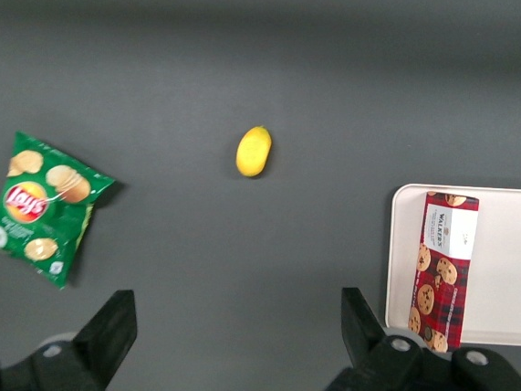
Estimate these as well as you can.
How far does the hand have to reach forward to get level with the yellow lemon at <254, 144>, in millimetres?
about 406 millimetres
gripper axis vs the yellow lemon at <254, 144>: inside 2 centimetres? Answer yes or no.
no
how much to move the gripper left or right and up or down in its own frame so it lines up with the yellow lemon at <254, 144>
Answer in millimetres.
right by 2 millimetres, then up by 36 millimetres
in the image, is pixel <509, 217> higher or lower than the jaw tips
higher
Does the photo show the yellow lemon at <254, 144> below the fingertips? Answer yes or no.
no
